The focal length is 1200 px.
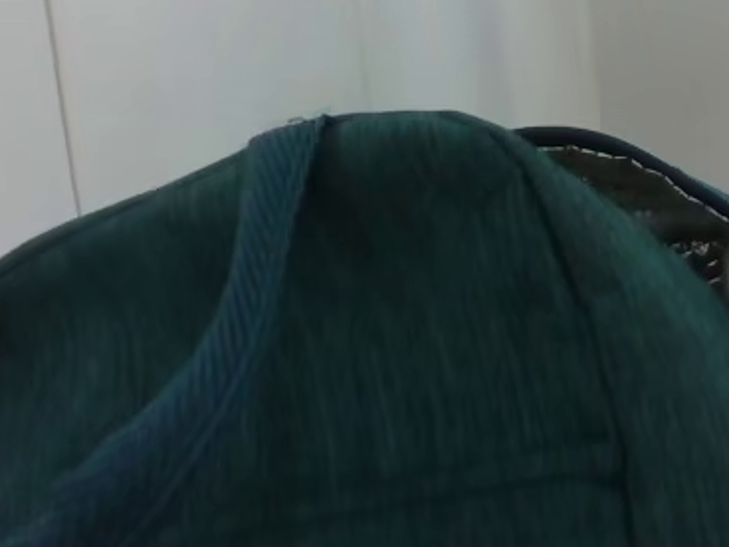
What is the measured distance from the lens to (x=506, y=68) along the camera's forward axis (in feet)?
4.14

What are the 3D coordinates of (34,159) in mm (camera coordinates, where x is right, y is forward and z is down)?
(-161, 597, -56)

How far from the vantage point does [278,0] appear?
2.729 ft

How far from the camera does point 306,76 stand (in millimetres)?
859

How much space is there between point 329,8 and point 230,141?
0.19 metres

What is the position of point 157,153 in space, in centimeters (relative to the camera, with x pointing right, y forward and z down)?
(-11.7, 69.0, -6.8)

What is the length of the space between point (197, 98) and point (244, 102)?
5.5cm

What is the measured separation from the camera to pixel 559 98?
1441 millimetres

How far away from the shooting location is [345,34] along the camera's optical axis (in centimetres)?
92.1

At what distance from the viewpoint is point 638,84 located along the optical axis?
1.61 meters

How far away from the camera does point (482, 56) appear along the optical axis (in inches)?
47.24

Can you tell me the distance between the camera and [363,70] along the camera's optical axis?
94.5cm

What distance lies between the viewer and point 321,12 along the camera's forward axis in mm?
889

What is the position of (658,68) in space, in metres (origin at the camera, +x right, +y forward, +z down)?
(0.391, 1.604, -0.273)
